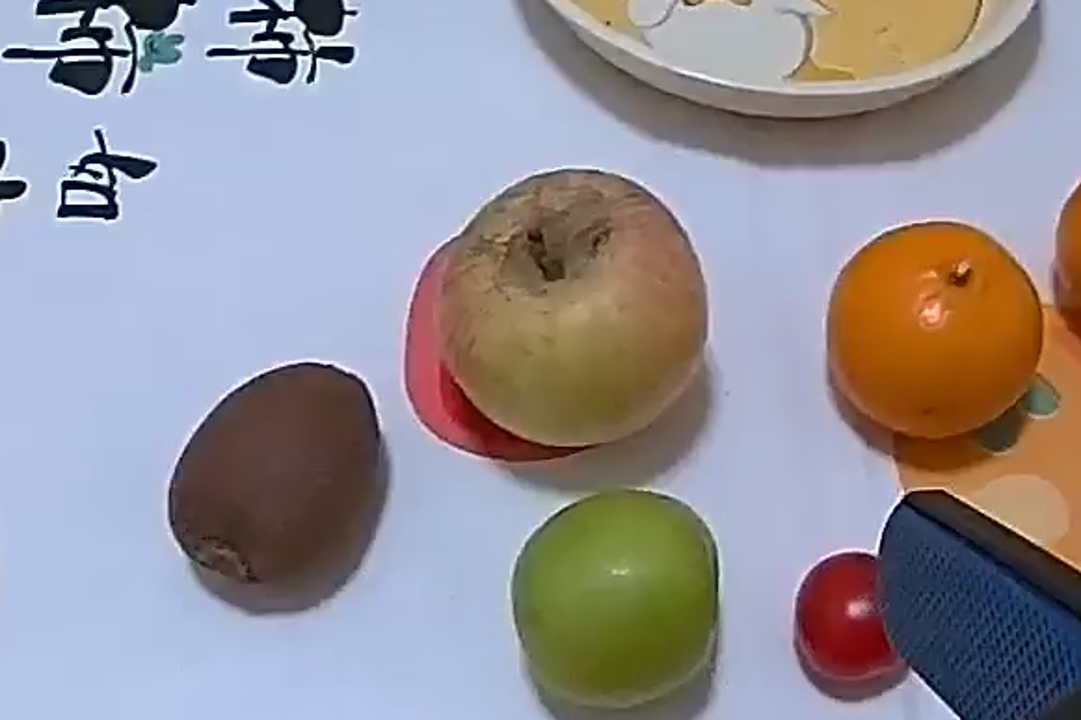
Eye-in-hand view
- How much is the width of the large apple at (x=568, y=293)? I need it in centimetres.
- Roughly 6.9 cm.
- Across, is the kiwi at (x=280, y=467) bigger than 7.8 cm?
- No
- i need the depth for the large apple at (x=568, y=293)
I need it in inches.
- 13.6 in, roughly.
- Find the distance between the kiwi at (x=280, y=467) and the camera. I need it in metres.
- Roughly 0.346 m.
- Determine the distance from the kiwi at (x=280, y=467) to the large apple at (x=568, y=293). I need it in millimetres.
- My estimate is 85 mm.
